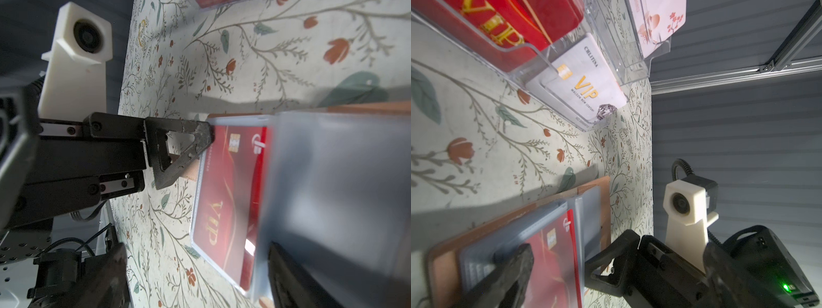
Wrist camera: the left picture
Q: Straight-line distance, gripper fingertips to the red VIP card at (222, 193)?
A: 3.8cm
